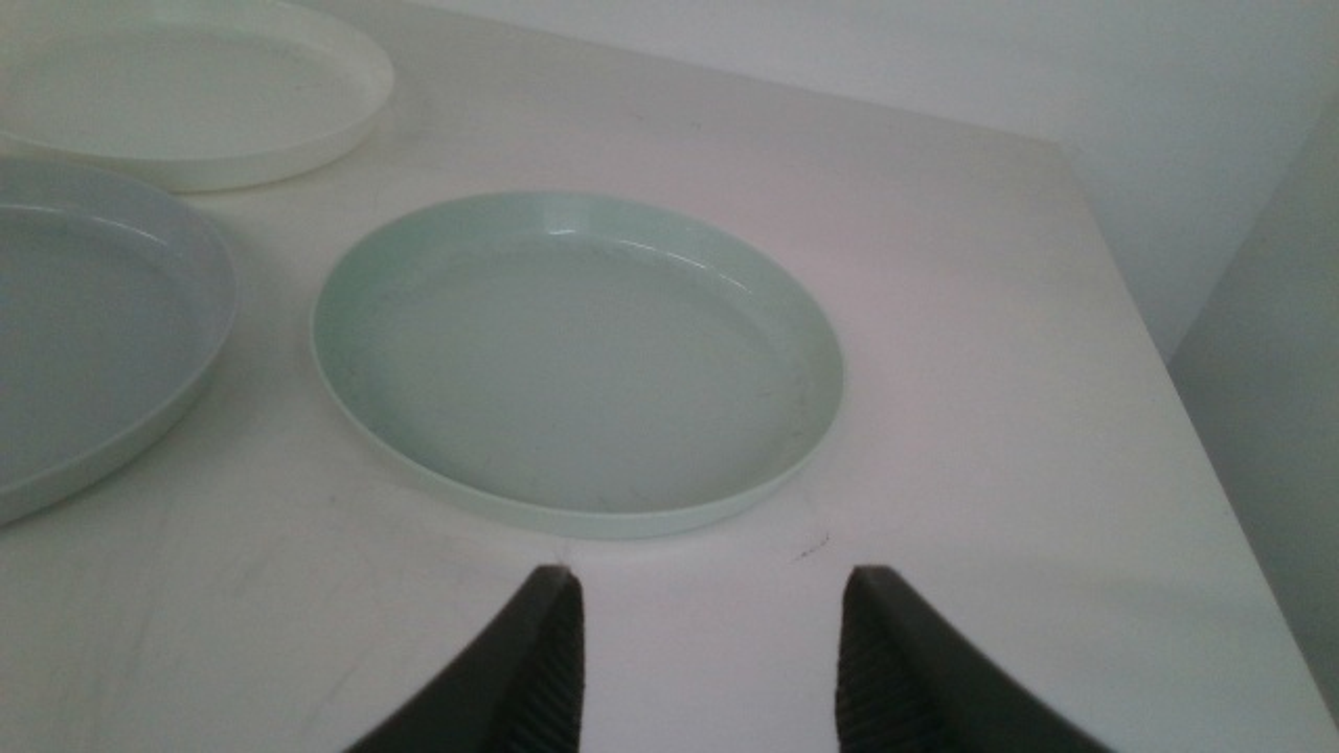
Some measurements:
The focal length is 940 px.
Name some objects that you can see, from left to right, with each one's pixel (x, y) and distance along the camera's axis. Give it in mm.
- white plate: [118, 300]; 330 mm
- white plate: [178, 95]; 446 mm
- white plate: [565, 364]; 347 mm

